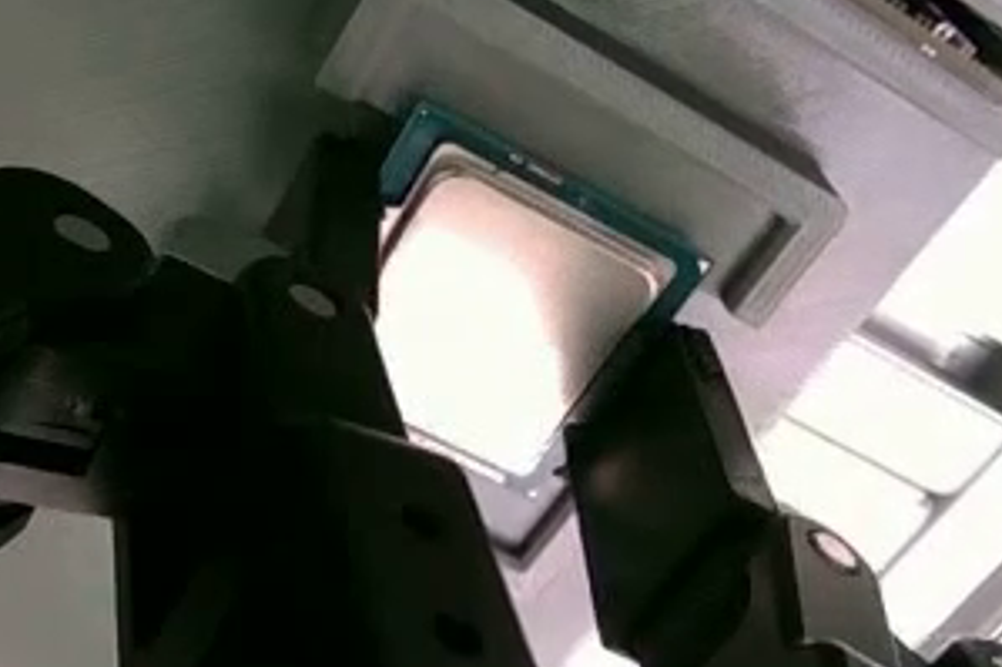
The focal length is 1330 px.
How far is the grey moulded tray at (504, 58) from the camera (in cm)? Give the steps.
True size ≈ 5.8 cm
Opposite edges: (359, 3), (817, 255)
Size in the image = √((817 − 359)² + (255 − 3)²) = 523 px
Distance = focal length × true size ÷ size in the image = 1330 × 5.8 ÷ 523 = 14.7 cm
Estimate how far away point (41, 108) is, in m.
0.152
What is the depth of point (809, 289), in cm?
16.2
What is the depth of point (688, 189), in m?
0.146
